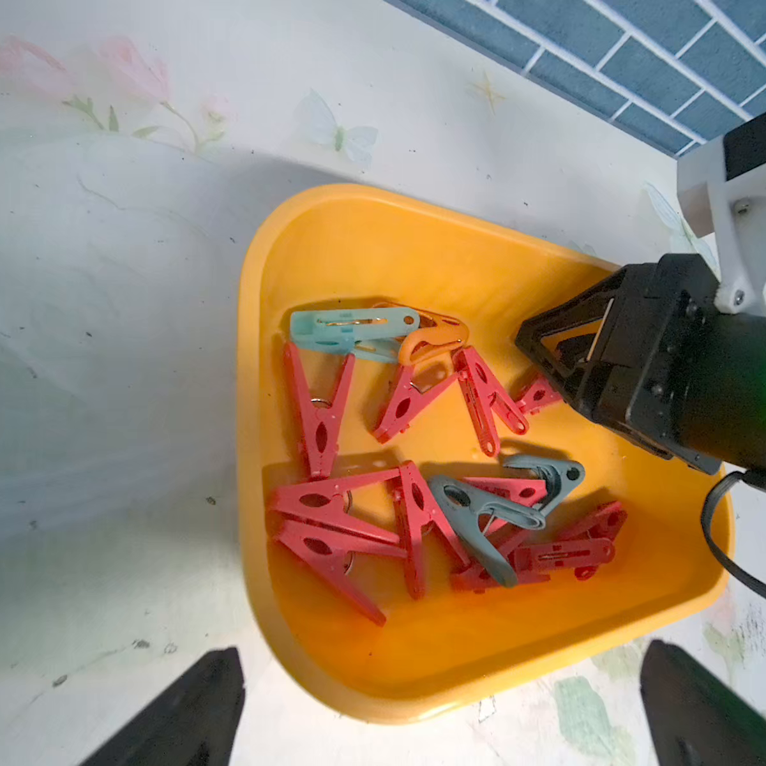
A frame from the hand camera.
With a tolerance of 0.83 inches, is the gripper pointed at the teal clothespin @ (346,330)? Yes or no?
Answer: No
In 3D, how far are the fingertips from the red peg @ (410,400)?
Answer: roughly 5.0 inches
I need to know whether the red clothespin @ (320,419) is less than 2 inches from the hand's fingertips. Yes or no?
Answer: No
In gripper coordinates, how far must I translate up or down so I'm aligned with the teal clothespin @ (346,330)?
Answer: Move the gripper 1.2 inches up.
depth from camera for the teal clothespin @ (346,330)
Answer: I'd estimate 7.6 inches.
